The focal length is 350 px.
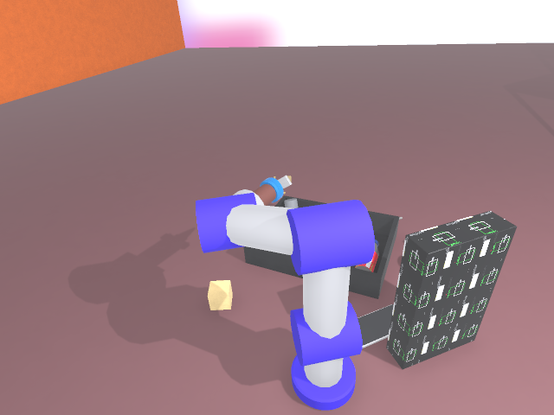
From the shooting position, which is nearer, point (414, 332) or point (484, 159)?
point (414, 332)

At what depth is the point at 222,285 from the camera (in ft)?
3.034

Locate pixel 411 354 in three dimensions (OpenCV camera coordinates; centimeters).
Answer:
(28.1, 30.6, 73.5)

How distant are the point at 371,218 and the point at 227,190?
62.4 centimetres

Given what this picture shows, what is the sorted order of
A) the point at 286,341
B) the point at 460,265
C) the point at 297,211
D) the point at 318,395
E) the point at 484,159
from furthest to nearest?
the point at 484,159, the point at 286,341, the point at 318,395, the point at 460,265, the point at 297,211

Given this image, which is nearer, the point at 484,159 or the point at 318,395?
the point at 318,395

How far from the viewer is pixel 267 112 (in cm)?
237.9

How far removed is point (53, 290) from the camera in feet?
3.353

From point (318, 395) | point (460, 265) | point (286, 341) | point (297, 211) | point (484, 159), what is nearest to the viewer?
point (297, 211)

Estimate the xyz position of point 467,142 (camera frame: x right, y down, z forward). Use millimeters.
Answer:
(959, -330, 1777)

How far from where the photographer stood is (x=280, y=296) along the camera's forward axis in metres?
0.952

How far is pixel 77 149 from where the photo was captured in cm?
198.5

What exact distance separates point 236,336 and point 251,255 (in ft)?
0.863

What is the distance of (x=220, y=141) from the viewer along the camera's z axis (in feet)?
6.464

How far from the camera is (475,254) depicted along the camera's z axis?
63.6 centimetres

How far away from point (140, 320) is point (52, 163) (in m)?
1.327

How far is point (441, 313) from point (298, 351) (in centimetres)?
29.5

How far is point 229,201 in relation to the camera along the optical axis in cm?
64.6

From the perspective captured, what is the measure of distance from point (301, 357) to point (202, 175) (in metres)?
1.132

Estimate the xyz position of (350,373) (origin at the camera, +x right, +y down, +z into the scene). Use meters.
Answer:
(0.149, 0.338, 0.718)

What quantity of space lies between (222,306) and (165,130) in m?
1.565

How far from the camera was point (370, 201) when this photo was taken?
53.03 inches
